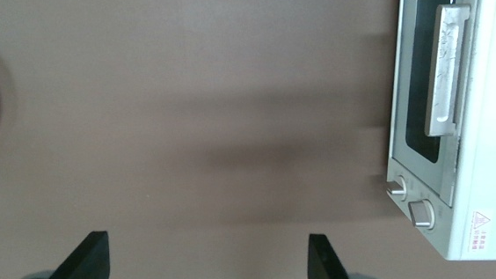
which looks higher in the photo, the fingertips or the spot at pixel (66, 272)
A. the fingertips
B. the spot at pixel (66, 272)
A. the fingertips
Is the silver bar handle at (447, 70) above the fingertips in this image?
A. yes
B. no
A. yes
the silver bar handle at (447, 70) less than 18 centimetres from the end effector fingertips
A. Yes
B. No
B. No
